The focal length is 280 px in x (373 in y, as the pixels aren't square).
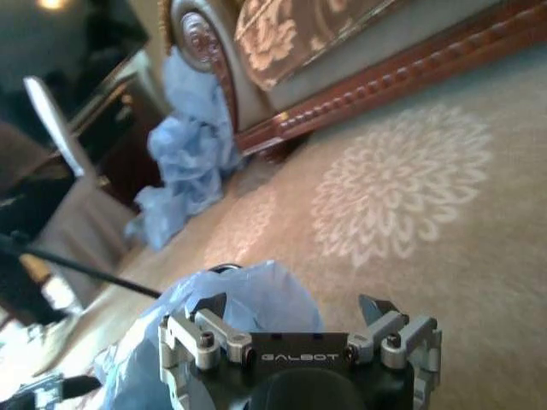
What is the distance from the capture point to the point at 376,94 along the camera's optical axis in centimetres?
78.3

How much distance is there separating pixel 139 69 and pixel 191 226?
146.0cm

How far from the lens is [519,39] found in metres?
0.57

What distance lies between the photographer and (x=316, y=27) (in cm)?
68.9

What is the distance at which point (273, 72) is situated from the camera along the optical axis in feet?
2.71

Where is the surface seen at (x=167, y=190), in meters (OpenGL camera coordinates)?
(-0.540, 0.075, -1.391)

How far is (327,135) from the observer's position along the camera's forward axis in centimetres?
106.2

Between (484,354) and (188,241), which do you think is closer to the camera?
(484,354)

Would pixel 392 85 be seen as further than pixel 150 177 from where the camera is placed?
No

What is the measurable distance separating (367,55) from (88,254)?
5.486ft

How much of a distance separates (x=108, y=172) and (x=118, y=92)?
443mm

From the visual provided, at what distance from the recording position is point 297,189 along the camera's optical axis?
961 millimetres

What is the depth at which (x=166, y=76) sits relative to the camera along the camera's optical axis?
1.59 m

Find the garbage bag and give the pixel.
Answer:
(244, 308)

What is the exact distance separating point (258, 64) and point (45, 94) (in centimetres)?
153.8

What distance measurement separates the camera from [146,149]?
7.014 feet

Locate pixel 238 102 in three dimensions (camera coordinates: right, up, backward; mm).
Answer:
(-146, 312, -1074)
